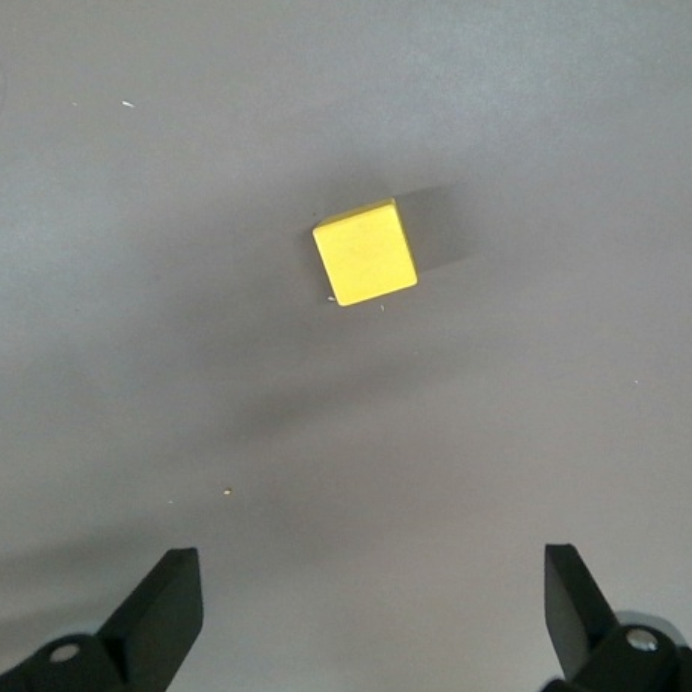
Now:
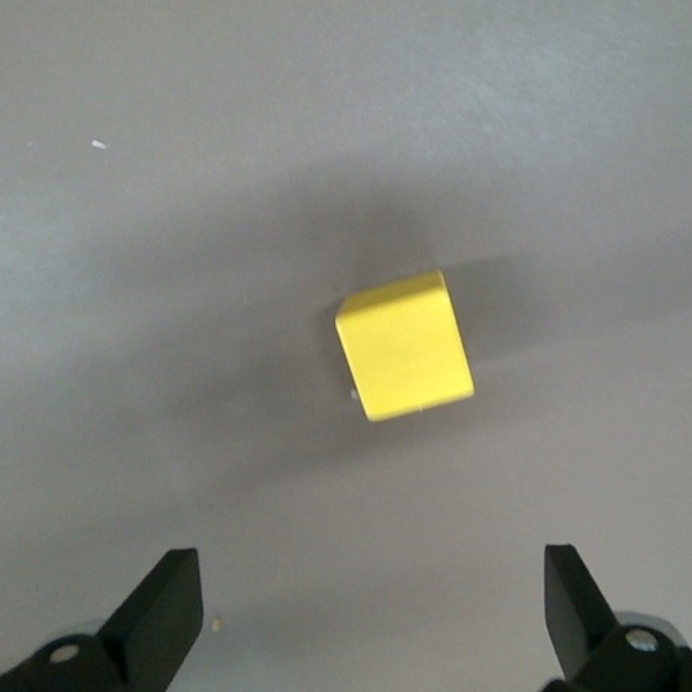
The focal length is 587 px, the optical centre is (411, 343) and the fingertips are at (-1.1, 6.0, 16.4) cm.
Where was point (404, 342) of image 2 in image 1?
[364, 247]
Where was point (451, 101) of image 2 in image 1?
[396, 66]
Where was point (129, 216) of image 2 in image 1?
[151, 160]
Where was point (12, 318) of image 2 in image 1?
[62, 241]
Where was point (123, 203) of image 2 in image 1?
[146, 149]
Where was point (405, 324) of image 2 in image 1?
[365, 233]
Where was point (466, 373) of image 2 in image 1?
[411, 269]
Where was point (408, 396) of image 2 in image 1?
[368, 286]
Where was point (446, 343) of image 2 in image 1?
[396, 246]
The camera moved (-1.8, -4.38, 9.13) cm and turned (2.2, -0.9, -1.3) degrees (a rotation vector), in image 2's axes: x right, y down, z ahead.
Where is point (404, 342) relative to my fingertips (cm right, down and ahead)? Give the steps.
Same point in image 1: (364, 247)
Lens distortion: small
Without the rotation = (364, 247) rotated by (-2.2, 0.9, 1.3) degrees = (375, 269)
Parallax in y = 269 - 342 = -73 px
Pixels from centre = 269 - 343 = -74 px
Depth = (focal length * move down - pixels from centre * move ahead) / parallax = (587 * (-4.38) - (-74) * 9.13) / (-73) = (-2571.06 - (-675.62)) / (-73) = -1895.44 / (-73) = 26.0 cm
Right of the camera = (x - centre x) * depth / focal length = (404 - 411) * 26.0 / 587 = -0.3 cm
Down from the camera = (y - centre y) * depth / focal length = (342 - 343) * 26.0 / 587 = 0.0 cm
From the fingertips = (right, down, depth) - fingertips = (-0.3, 0.0, 26.0) - (-1.1, 6.0, 16.4) = (0.8, -6.0, 9.6) cm
Between the fingers? no
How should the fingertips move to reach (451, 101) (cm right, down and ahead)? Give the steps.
Same point in image 1: (396, 66)
Lens distortion: small
Without the rotation = (396, 66) rotated by (-2.2, 0.9, 1.3) degrees = (411, 93)
Parallax in x = 411 - 451 = -40 px
Pixels from centre = 411 - 411 = 0 px
Depth = (focal length * move right - pixels from centre * move ahead) / parallax = (587 * (-1.8) - 0 * 9.13) / (-40) = (-1056.6 - 0) / (-40) = -1056.6 / (-40) = 26.4 cm
Right of the camera = (x - centre x) * depth / focal length = (451 - 411) * 26.4 / 587 = 1.8 cm
Down from the camera = (y - centre y) * depth / focal length = (101 - 343) * 26.4 / 587 = -10.9 cm
From the fingertips = (right, down, depth) - fingertips = (1.8, -10.9, 26.4) - (-1.1, 6.0, 16.4) = (2.9, -16.9, 10.0) cm
Between the fingers? no
